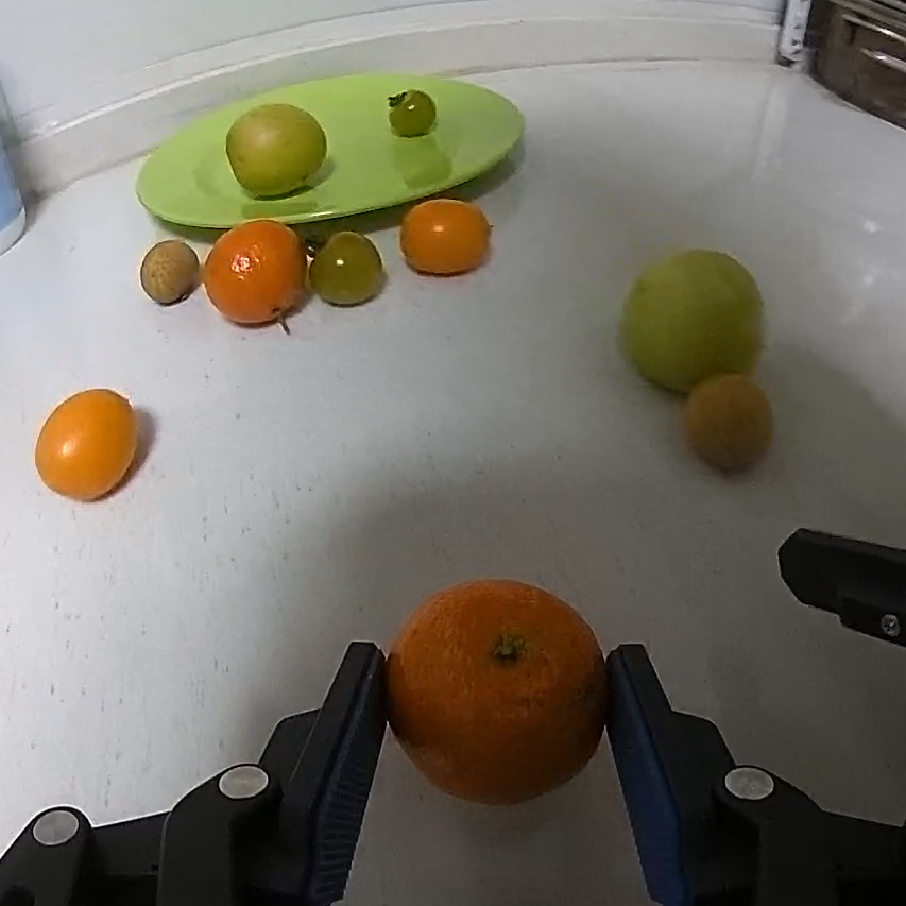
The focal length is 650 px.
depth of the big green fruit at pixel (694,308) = 7.6 inches
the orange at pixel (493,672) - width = 1.5 inches
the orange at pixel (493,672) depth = 4.0 inches
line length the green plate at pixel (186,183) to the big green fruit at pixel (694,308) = 11.2 inches
